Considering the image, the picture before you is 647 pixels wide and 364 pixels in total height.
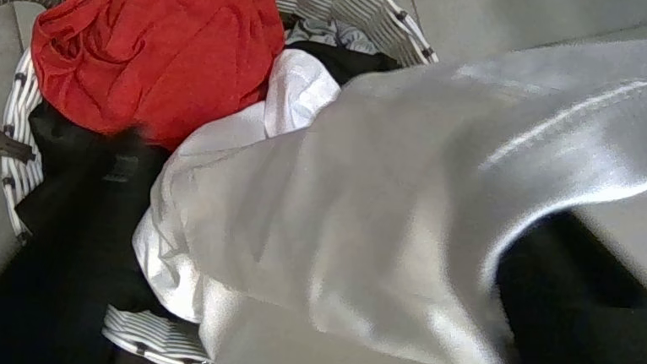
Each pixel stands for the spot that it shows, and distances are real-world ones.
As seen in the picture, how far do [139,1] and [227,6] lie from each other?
66mm

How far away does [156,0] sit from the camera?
0.39 m

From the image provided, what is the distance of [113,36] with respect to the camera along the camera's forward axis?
386 mm

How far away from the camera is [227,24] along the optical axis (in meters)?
0.40

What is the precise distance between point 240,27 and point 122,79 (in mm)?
97

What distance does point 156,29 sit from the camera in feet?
1.28

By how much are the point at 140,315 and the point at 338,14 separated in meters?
0.33

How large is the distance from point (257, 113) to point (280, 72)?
0.04 metres

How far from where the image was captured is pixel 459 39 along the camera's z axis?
94.1 cm

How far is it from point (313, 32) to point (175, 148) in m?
0.22

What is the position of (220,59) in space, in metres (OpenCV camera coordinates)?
(-0.078, -0.093, 0.404)

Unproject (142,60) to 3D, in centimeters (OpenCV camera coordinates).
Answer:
(-13.5, -9.1, 39.1)

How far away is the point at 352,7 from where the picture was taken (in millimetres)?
509

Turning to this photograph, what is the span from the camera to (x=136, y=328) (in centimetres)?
42.9

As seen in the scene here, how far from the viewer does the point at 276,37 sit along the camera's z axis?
17.09 inches

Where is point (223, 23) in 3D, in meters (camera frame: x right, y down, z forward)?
(-0.076, -0.120, 0.402)

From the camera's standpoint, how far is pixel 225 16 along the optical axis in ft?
1.32
